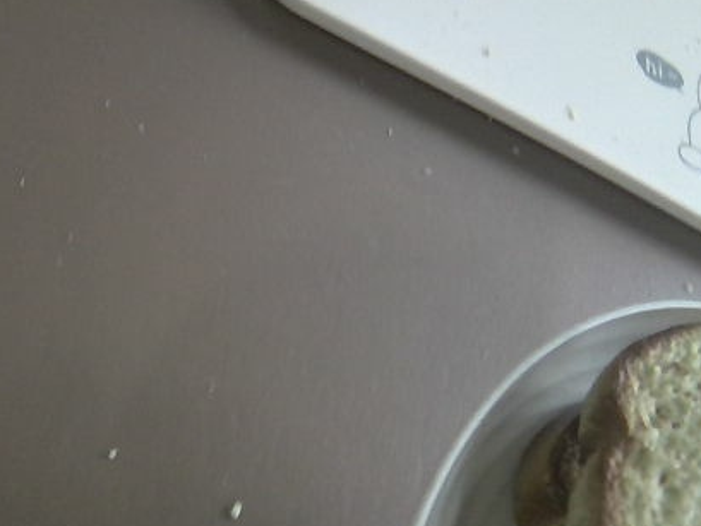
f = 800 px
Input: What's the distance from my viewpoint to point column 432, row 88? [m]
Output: Point column 432, row 88 sits about 0.332 m away.
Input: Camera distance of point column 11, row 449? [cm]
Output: I'd estimate 22.8 cm.
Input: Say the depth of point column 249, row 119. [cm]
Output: Maybe 29.8 cm.
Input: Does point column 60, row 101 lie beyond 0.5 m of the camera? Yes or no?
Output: no
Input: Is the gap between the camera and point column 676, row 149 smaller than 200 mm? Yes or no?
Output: no
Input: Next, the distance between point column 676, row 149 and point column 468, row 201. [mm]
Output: Straight line: 112 mm.
